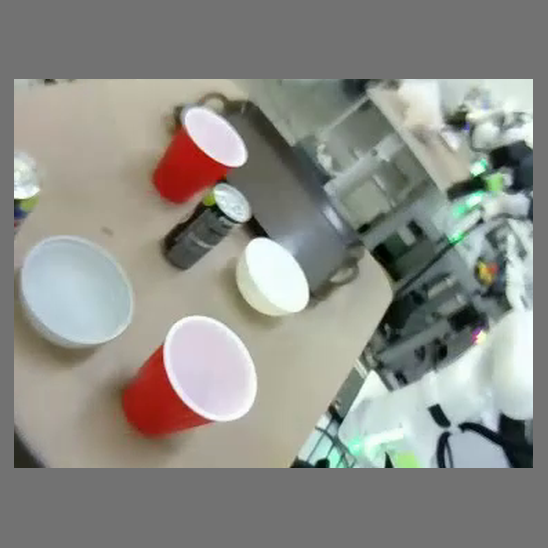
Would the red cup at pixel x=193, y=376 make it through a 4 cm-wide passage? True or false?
False

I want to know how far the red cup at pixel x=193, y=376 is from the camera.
Approx. 46.3 cm

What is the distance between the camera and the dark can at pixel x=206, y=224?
Approx. 55.4 cm

